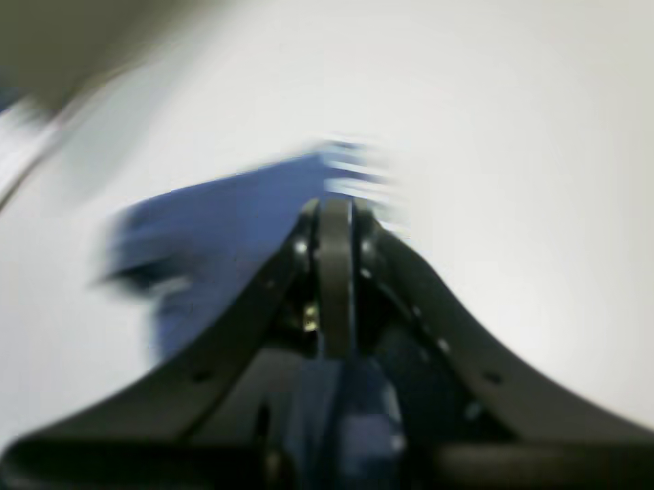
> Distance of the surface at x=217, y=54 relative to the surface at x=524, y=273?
14.3 in
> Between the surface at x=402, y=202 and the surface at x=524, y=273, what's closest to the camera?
The surface at x=524, y=273
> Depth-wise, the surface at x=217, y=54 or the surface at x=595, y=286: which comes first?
The surface at x=595, y=286
